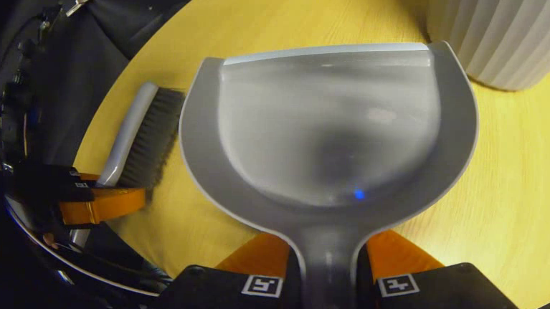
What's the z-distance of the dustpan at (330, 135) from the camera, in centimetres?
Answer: Its depth is about 15 cm.
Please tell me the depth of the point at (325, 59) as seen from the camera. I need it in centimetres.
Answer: About 15 cm.
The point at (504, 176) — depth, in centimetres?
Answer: Somewhere near 13 cm.
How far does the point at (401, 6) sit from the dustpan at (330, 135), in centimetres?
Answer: Straight line: 30 cm.
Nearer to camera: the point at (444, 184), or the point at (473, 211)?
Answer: The point at (444, 184), I think.
